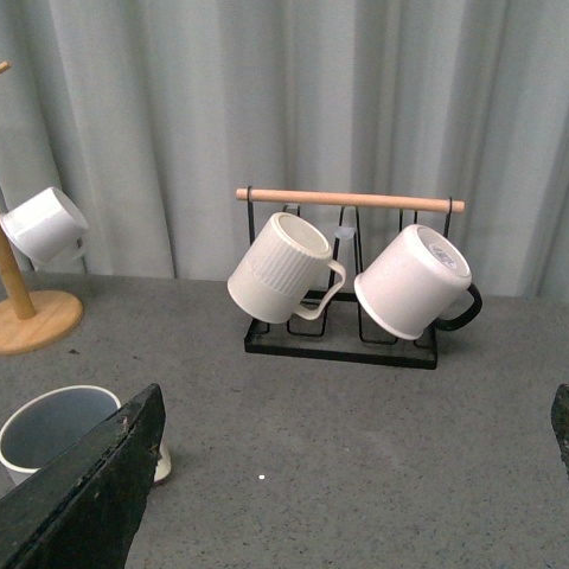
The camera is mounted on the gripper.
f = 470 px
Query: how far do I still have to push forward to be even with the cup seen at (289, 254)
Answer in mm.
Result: Approx. 349 mm
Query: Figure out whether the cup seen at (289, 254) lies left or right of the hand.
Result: Left
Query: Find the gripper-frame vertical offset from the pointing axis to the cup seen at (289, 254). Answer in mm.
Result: Down: 135 mm
